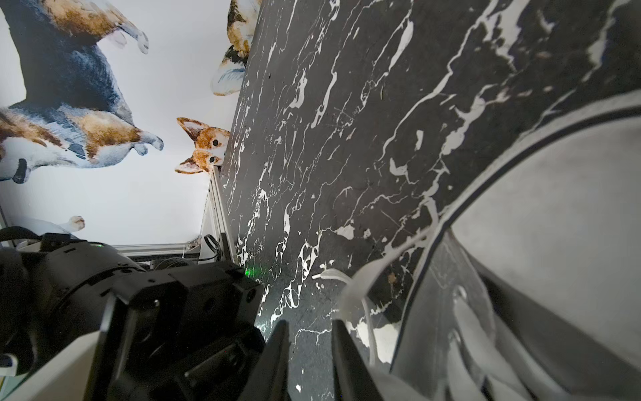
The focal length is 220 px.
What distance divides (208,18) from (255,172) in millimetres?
310

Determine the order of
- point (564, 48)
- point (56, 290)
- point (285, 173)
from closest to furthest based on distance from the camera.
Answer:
point (564, 48), point (56, 290), point (285, 173)

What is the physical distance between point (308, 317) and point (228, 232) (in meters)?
0.299

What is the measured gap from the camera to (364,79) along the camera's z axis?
178mm

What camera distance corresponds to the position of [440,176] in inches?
4.98

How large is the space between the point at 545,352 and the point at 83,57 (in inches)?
24.82

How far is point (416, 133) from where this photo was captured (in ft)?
0.458

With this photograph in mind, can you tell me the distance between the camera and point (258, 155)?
35.2 cm

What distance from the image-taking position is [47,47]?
0.368 metres

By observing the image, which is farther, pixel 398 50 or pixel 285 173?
pixel 285 173

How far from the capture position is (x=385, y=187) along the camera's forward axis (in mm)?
156

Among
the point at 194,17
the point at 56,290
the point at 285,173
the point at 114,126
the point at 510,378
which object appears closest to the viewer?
the point at 510,378

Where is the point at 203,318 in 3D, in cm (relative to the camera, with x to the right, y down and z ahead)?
(-5.1, 5.1, 10.6)

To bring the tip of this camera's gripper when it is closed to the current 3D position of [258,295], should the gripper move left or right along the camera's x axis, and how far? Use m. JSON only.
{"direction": "left", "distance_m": 0.036}

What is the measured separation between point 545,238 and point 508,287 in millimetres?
17

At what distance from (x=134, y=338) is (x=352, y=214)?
0.473ft

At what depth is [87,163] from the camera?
0.491 meters

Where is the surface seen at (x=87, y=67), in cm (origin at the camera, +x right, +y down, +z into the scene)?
(-39.9, -22.7, 40.0)

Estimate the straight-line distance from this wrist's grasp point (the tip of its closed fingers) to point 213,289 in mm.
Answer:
56

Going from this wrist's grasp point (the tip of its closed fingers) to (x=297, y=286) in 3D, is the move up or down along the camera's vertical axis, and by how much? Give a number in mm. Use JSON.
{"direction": "down", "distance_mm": 33}

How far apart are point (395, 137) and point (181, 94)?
50.3 centimetres

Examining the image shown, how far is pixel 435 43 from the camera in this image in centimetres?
13.2

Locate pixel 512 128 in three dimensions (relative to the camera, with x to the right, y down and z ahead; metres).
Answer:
(0.092, -0.031, 0.102)

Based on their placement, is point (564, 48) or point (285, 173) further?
point (285, 173)

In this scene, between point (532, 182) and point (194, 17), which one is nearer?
point (532, 182)

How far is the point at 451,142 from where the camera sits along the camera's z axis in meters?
0.123

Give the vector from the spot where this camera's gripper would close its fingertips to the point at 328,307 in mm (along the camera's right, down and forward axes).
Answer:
(10, 35, 104)
